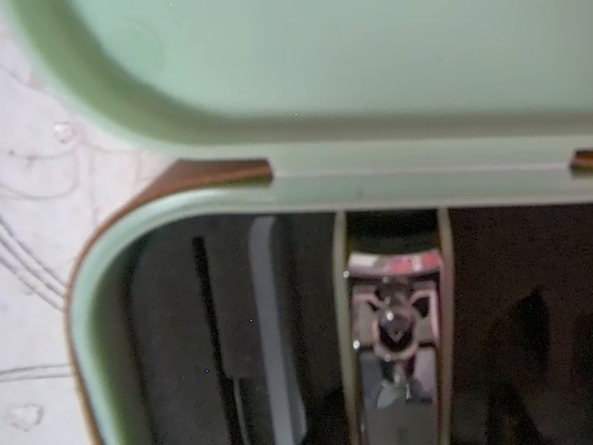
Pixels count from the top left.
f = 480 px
Looking through the camera, the open mint-green plastic case at pixel column 95, row 317 is about 85 millimetres away.
Looking through the camera, the slim silver-and-green metal nail clipper at pixel column 398, row 436 is about 89 millimetres away.
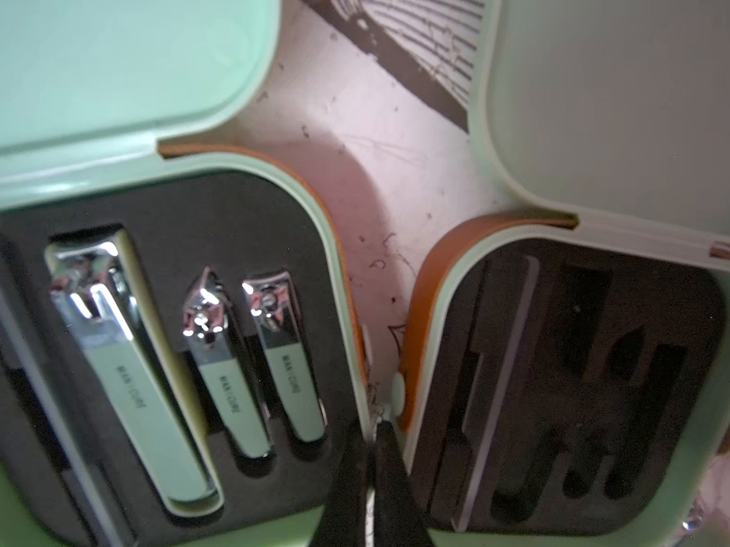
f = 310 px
Looking through the camera, the spot at pixel column 344, row 147 is about 85 millimetres away.
Looking through the camera, the filled case at pixel column 232, row 214 is about 72 millimetres away.
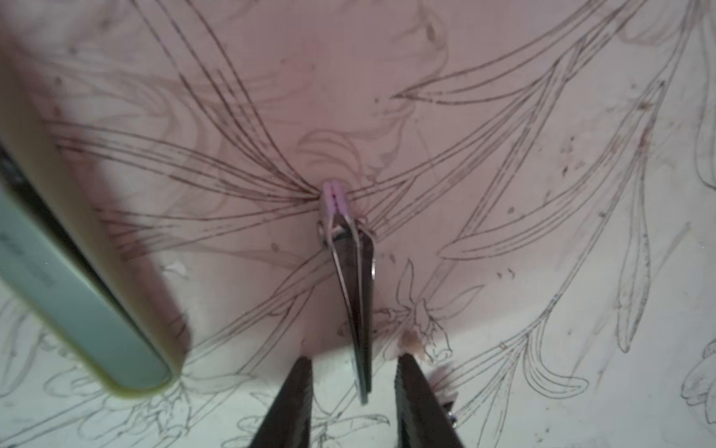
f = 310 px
Looking through the camera, the table at pixel column 543, row 69 is about 81 millimetres away.
Looking through the camera, the spot at pixel column 685, row 6 is about 82 millimetres away.
